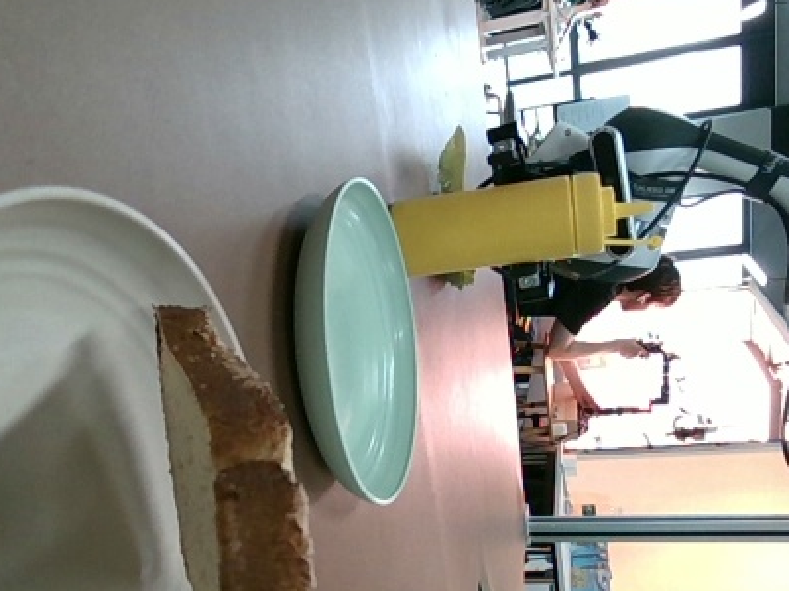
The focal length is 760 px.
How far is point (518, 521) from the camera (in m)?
1.412
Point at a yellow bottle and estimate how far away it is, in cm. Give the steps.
Pixel: (547, 219)
Opposite edges: (518, 184), (530, 260)
Span in the image = sqrt((530 - 518)**2 + (260 - 184)**2) = 77 px
Actual span ~ 5.7 cm
Distance = focal length * actual span / span in the image = 760 * 5.7 / 77 = 56.3 cm
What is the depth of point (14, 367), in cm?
20.8
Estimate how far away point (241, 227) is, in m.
0.367
